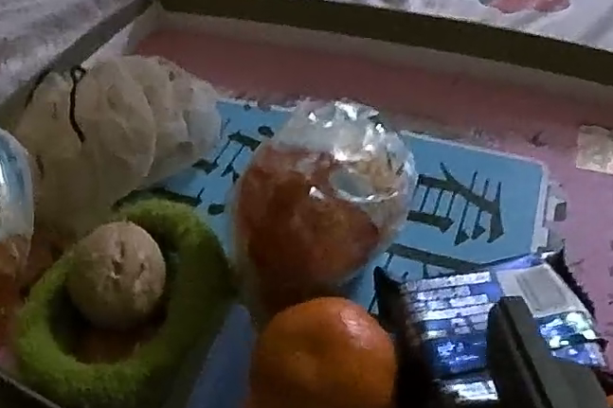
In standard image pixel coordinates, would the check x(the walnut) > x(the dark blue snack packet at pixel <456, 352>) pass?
no
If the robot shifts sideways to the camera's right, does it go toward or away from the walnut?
away from
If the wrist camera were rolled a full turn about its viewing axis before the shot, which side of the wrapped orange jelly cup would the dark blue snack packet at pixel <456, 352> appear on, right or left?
right
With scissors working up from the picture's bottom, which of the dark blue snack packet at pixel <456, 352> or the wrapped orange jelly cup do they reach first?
the dark blue snack packet
